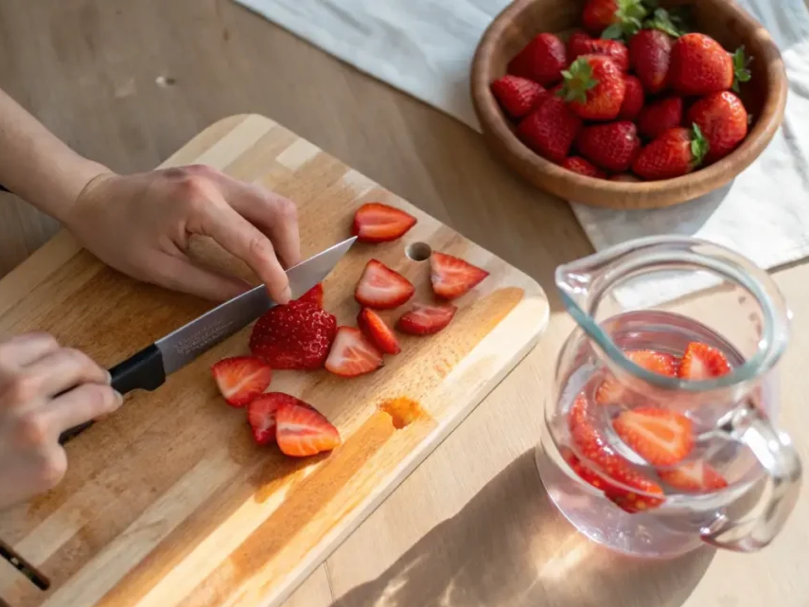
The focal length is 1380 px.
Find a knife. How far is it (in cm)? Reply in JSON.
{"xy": [210, 329], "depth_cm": 78.0}
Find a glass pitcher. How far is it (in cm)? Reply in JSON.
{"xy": [670, 401], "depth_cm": 65.8}
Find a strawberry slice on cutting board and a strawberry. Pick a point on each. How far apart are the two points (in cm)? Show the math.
Strawberry slice on cutting board: at (380, 223), depth ~ 84.0 cm
Strawberry: at (704, 66), depth ~ 86.2 cm
Difference in the image plane ~ 22.5 cm
Depth difference = 86.2 - 84.0 = 2.2 cm
Straight-line distance = sqrt(difference in the image plane**2 + depth difference**2) = sqrt(22.5**2 + 2.2**2) = 22.6 cm
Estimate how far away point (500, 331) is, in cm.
80.3
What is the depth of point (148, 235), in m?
0.795
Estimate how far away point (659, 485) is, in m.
0.687
